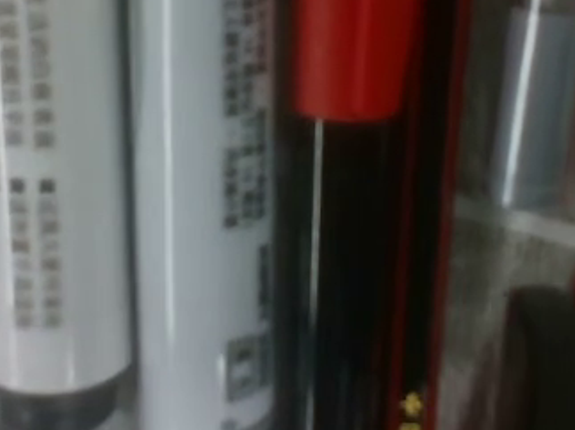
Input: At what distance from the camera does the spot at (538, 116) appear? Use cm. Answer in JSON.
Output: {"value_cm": 10.5}
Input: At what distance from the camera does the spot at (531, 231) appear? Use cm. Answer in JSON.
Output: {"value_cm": 11.8}
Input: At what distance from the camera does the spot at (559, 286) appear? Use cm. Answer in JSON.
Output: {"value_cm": 10.1}
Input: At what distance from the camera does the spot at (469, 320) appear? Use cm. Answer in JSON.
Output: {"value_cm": 12.3}
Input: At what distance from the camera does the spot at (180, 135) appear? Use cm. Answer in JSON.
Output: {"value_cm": 9.8}
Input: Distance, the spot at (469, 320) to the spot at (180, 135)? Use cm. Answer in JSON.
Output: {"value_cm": 4.3}
